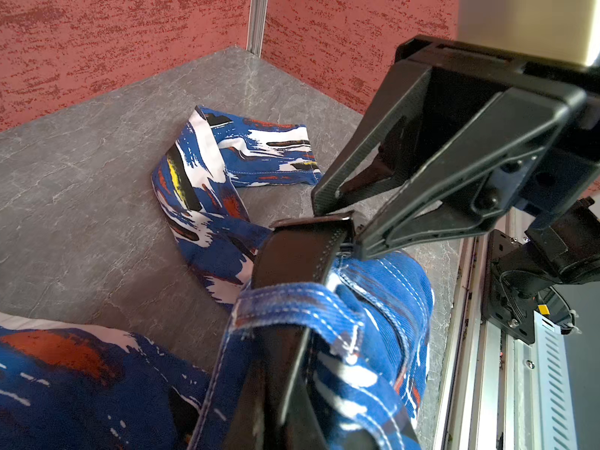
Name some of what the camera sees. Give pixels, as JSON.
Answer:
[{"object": "black belt", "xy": [293, 252]}]

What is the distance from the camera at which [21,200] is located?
29.9 centimetres

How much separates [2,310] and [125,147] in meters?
0.27

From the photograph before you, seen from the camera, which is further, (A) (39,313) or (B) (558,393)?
(B) (558,393)

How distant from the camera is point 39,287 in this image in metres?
0.25

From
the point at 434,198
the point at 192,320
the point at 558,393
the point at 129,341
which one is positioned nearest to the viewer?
the point at 434,198

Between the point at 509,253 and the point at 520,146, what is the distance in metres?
0.43

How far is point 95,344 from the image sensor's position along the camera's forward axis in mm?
215

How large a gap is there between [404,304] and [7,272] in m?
0.40

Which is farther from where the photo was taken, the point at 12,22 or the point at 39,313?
the point at 12,22

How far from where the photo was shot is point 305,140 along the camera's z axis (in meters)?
0.52

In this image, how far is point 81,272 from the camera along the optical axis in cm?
27.7

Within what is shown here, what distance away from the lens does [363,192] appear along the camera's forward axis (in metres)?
0.15

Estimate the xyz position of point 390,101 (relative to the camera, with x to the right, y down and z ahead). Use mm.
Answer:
(45, -58, 132)

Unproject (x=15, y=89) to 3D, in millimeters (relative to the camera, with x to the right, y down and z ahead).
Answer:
(-447, -201, 349)

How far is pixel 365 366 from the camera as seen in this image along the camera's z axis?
0.09m

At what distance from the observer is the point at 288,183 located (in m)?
0.46

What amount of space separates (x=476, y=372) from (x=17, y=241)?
0.60 m
